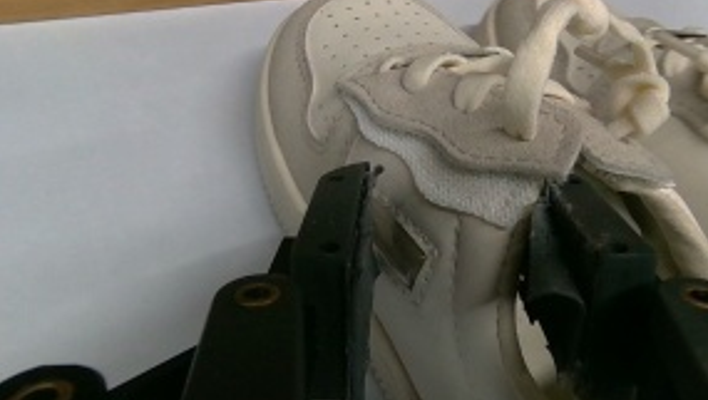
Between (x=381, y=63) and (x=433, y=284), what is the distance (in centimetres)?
5.1

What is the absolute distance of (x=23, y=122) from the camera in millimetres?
154

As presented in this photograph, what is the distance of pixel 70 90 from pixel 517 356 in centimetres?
14.5

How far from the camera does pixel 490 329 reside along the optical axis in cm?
8.4

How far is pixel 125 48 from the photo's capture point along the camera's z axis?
0.176 metres

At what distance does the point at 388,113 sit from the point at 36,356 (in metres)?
0.095

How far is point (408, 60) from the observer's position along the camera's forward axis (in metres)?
0.112

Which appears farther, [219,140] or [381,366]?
[219,140]

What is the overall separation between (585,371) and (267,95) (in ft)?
0.347

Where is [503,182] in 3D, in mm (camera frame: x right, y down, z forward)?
(24, -3, 86)

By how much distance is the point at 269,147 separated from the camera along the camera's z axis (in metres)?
0.142

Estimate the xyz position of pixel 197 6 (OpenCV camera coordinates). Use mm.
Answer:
(-54, -68, 193)

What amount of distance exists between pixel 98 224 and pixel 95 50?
0.203 ft

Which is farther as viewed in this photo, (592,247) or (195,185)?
(195,185)

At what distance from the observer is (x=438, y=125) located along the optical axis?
0.093 m

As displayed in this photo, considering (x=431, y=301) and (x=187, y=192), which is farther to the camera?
(x=187, y=192)

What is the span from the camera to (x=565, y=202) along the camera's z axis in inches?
3.20

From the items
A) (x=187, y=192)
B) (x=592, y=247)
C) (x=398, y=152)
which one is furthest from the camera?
(x=187, y=192)

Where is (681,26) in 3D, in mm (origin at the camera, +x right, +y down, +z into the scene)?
(170, -90, 262)

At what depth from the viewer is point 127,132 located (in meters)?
0.160

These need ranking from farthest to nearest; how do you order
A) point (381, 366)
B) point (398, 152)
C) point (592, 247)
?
point (381, 366)
point (398, 152)
point (592, 247)

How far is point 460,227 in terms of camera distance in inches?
3.37

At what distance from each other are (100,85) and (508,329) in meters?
0.140
